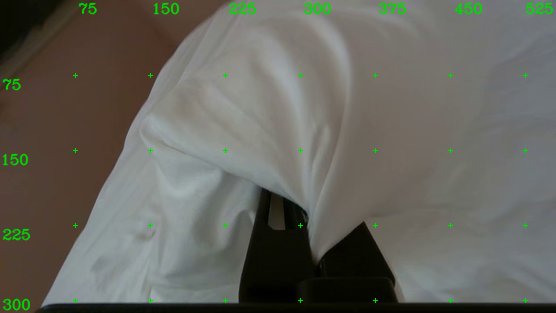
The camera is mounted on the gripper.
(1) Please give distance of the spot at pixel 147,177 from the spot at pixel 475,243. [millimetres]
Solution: 830 mm
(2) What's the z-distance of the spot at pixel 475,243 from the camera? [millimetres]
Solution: 313 mm
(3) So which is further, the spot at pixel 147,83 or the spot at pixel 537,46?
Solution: The spot at pixel 147,83
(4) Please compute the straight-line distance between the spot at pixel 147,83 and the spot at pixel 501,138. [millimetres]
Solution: 2010 mm
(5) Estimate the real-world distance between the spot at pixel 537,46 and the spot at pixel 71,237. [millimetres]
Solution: 1906 mm
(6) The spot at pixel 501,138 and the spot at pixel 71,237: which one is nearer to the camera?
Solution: The spot at pixel 501,138
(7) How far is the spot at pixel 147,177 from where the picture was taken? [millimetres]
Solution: 856 mm
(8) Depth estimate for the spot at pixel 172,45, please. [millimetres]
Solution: 2082 mm
